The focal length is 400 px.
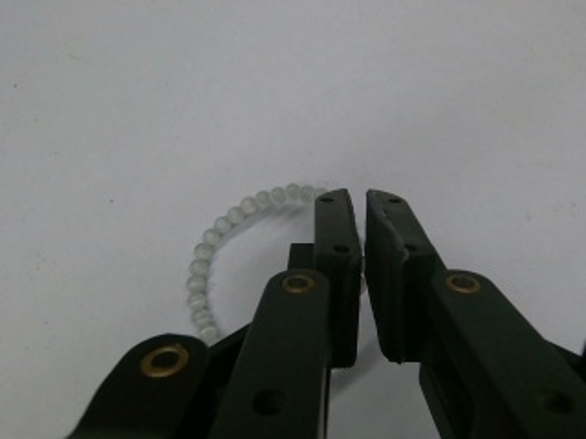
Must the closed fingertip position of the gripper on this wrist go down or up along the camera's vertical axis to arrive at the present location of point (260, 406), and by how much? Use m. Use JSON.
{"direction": "down", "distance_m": 0.017}

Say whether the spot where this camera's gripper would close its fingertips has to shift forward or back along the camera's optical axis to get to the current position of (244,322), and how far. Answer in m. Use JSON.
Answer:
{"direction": "forward", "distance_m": 0.020}

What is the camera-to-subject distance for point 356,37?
16.4 cm

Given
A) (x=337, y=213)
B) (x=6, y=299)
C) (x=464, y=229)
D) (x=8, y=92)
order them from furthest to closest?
1. (x=8, y=92)
2. (x=6, y=299)
3. (x=464, y=229)
4. (x=337, y=213)

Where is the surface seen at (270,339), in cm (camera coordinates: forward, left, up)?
(6.2, 0.3, -1.9)

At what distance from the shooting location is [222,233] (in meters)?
0.14

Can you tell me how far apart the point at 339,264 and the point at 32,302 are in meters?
0.12

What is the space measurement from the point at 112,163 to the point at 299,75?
3.23 inches

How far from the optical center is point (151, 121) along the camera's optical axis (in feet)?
0.55

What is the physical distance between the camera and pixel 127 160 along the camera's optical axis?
163 mm

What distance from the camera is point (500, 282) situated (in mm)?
120

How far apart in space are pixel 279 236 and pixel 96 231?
0.07 m

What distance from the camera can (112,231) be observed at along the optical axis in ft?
0.50

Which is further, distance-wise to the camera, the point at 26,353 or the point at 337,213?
the point at 26,353

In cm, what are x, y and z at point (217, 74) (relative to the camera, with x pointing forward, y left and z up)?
(17.0, 3.1, 6.1)

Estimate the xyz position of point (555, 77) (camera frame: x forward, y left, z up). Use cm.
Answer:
(14.0, -9.9, 5.4)

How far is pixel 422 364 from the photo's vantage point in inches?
3.27

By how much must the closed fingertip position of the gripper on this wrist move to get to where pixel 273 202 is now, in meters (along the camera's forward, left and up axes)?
(0.033, 0.027, 0.014)

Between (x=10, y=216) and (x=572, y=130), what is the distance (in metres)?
0.21

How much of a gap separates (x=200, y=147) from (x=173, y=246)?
0.132 ft

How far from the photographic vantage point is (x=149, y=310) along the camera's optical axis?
14.0cm

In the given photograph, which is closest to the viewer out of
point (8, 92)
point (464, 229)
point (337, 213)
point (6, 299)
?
point (337, 213)

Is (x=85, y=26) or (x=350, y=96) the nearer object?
(x=350, y=96)

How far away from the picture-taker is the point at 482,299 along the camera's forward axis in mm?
68

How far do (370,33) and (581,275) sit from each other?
0.12 meters

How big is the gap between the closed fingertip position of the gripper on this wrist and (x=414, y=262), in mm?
33
